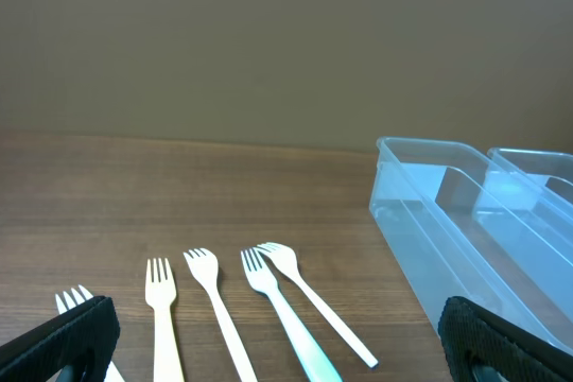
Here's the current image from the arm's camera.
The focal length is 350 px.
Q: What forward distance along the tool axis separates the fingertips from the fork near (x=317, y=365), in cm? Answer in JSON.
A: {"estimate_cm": 10.5}
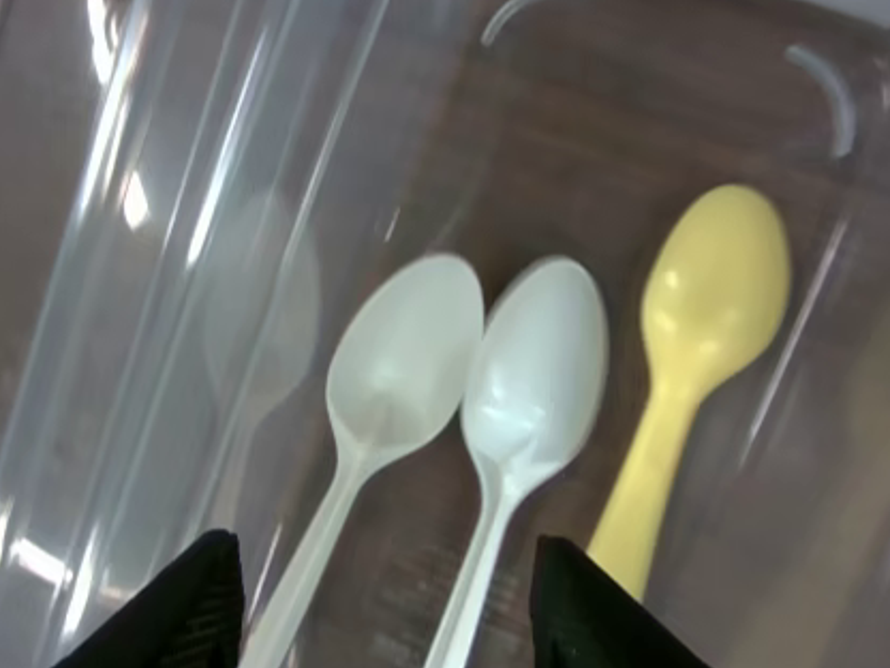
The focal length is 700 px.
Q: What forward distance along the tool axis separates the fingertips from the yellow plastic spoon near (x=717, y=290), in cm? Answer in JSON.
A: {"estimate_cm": 8.7}
